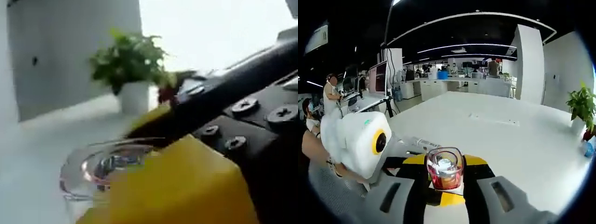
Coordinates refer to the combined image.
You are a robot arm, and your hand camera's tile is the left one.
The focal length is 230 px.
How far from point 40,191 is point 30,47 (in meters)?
3.057

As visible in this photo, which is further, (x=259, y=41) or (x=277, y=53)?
(x=259, y=41)

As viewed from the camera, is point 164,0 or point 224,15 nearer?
point 224,15

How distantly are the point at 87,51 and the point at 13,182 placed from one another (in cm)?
237.7

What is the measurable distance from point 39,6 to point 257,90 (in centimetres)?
333.1

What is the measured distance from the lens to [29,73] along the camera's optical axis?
2914 millimetres

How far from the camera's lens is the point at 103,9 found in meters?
2.392

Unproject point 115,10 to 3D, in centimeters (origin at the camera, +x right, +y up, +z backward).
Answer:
(-35.3, 113.5, -235.0)

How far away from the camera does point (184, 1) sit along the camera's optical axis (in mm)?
2084

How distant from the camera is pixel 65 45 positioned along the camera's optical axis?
265.7cm

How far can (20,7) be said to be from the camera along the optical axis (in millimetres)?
2772

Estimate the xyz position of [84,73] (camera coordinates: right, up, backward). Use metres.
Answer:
(-0.757, 0.479, -2.652)

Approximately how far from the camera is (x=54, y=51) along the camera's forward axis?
2.717 m

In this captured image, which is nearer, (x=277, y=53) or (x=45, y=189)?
(x=277, y=53)

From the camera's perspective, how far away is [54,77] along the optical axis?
2.806 m

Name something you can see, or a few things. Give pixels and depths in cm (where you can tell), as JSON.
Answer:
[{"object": "clear cap", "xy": [92, 171]}, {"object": "potted plant", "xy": [130, 65], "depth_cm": 90.2}]

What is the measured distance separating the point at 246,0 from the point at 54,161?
2.128 metres

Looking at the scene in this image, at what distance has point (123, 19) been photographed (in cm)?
234.8
